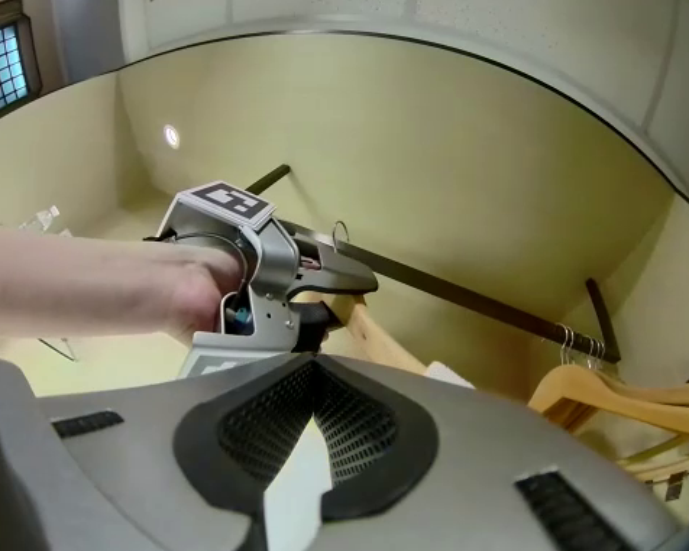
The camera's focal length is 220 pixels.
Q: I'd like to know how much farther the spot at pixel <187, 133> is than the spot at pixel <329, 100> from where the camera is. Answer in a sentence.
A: The distance from the camera to the spot at pixel <187, 133> exceeds that to the spot at pixel <329, 100> by 15.0 centimeters.
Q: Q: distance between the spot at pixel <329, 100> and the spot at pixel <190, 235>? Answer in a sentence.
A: Measured point to point, the spot at pixel <329, 100> and the spot at pixel <190, 235> are 35.4 centimeters apart.
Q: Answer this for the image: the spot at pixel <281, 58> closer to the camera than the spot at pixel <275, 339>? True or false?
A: false
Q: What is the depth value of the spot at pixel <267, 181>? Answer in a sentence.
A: The depth of the spot at pixel <267, 181> is 41.1 centimeters.
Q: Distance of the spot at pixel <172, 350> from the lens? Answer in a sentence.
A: Measured from the camera, the spot at pixel <172, 350> is 41.3 centimeters away.
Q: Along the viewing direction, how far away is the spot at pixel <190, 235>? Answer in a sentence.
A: The spot at pixel <190, 235> lies at roughly 13.9 centimeters from the camera.
